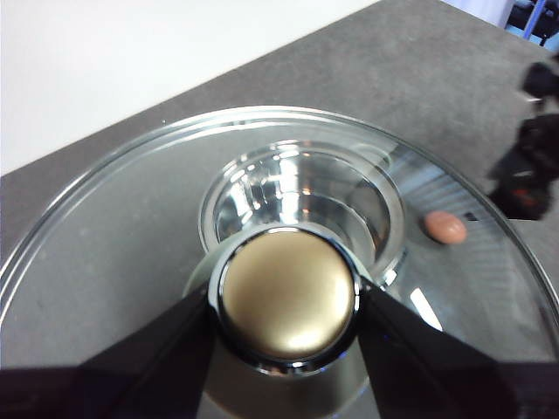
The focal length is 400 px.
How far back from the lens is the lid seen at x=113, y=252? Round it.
About 23 inches.
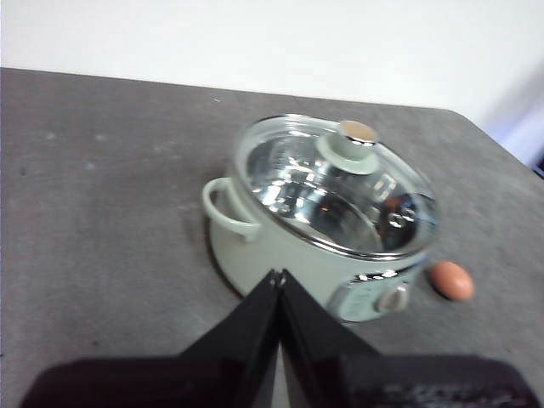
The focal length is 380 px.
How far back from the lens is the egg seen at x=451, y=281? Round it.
About 20 inches.
